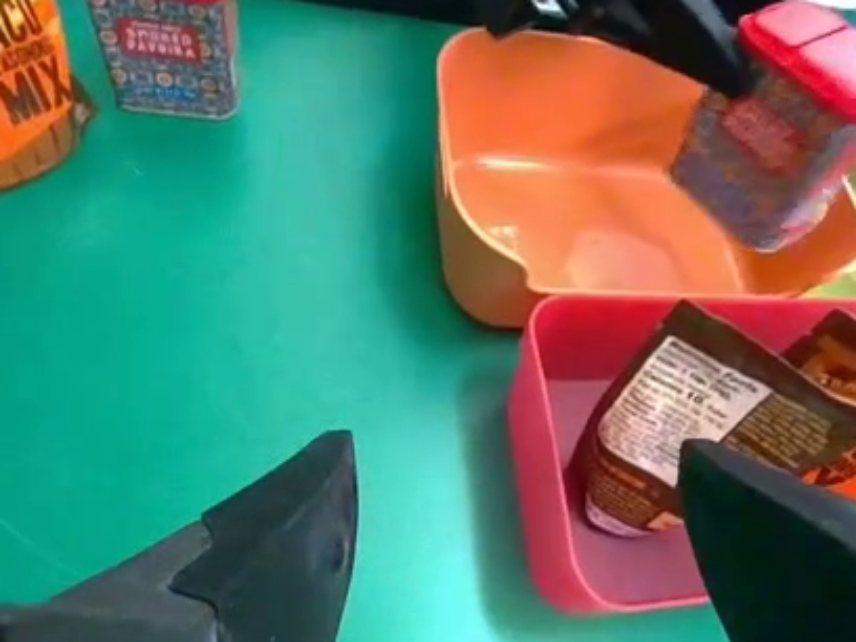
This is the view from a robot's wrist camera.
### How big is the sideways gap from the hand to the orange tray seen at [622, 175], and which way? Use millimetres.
right by 85

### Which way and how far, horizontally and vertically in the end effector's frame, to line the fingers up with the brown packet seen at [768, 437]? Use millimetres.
right by 97, then down by 59

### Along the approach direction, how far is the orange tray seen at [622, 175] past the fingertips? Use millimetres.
331

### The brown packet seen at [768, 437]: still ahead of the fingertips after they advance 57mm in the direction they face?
Yes

